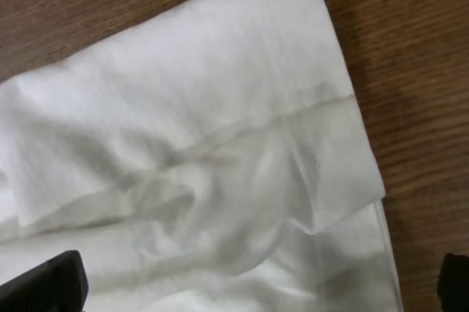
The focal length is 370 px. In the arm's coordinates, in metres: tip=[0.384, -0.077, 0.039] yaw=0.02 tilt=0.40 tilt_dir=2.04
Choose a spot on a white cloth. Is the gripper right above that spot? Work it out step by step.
White cloth: at (166, 154)
Where the gripper would land: (293, 217)
Gap right in the picture ≈ -0.054 m
Gap up in the picture ≈ 0.023 m
Picture right, in the arm's axes = (cos(yaw), sin(yaw)) = (cos(0.02), sin(0.02)) = (1.000, 0.020)
Picture up, in the arm's axes = (-sin(yaw), cos(yaw)) = (-0.020, 1.000)
Move = gap right × picture right + gap up × picture up = -0.054 × (1.000, 0.020) + 0.023 × (-0.020, 1.000) = (-0.054, 0.022) m
Goal = tip + move = (0.384, -0.077) + (-0.054, 0.022) = (0.330, -0.055) m
Length of the move = √((-0.054)² + 0.022²) = 0.058 m
Lined up (within 0.02 m)? 0.058 ≥ 0.02, so no
